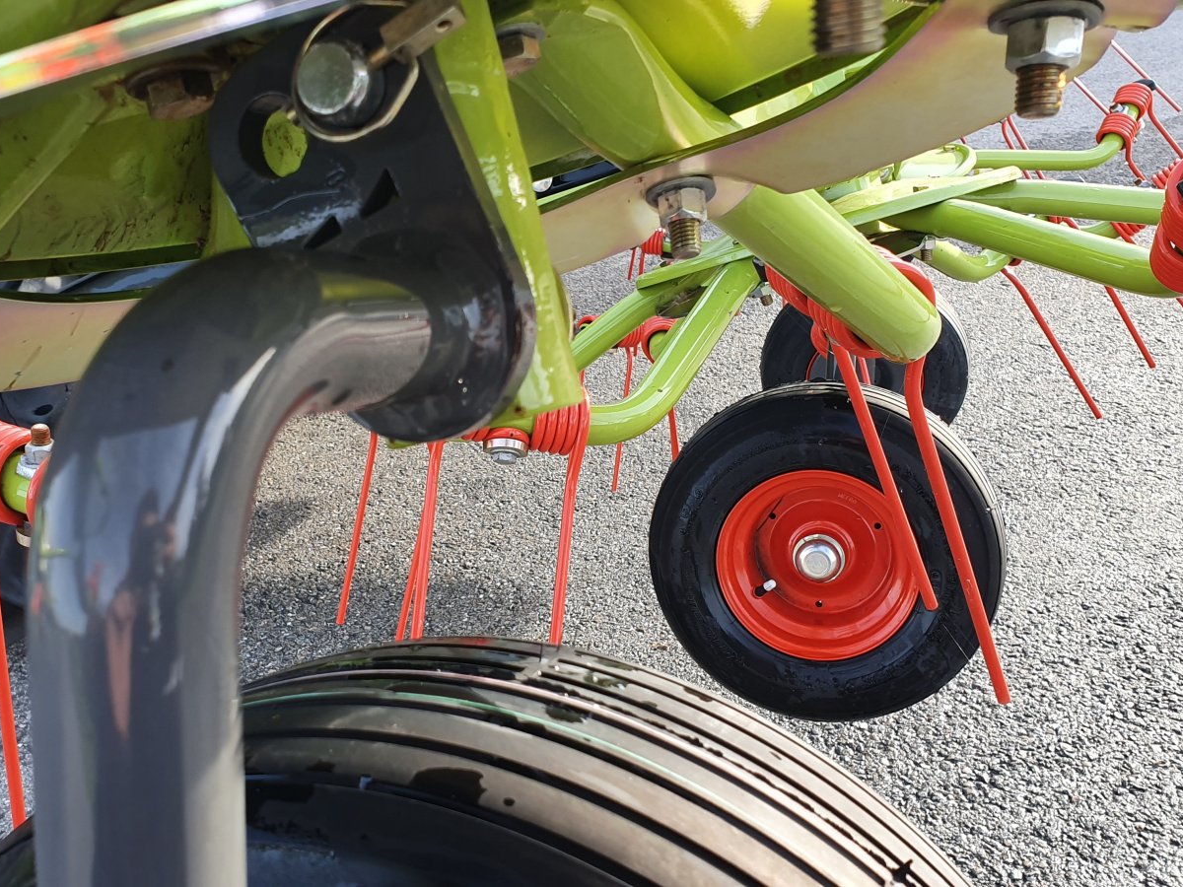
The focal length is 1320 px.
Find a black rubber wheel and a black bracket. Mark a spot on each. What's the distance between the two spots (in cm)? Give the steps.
Black rubber wheel: at (537, 780), depth ≈ 44.0 cm
Black bracket: at (391, 225), depth ≈ 40.4 cm
Gap in the image plane ≈ 18.6 cm
Depth gap = 44.0 - 40.4 = 3.6 cm
Distance = √(gap in the image plane² + depth gap²) = √(18.6² + 3.6²) = 18.9 cm
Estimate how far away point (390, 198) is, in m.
0.407
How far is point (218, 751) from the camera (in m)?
0.305
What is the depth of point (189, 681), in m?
0.298
